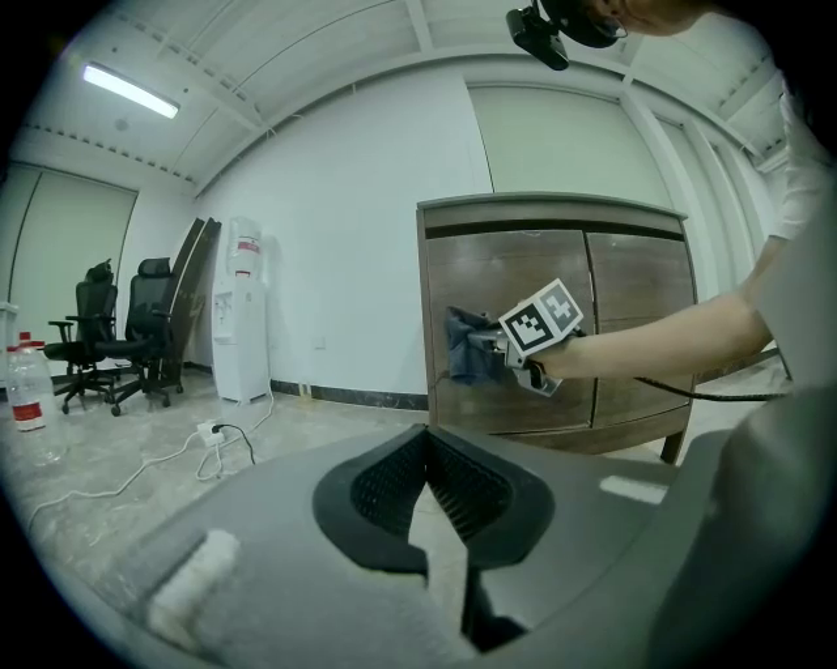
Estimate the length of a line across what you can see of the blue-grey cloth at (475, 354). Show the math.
True span ≈ 14.2 cm
Edge pixels: (472, 313), (478, 385)
Span in pixels = √((478 - 472)² + (385 - 313)²) = 72 px
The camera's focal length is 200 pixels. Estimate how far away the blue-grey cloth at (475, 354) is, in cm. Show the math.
Depth = focal length × true span / span in pixels = 200 × 14.2 / 72 = 39.4 cm
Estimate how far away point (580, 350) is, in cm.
22.1
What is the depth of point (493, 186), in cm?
99.0
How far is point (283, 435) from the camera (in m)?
0.693
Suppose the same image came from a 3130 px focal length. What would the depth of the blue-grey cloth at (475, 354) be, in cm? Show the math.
Depth = focal length × true span / span in pixels = 3130 × 14.2 / 72 = 617.3 cm
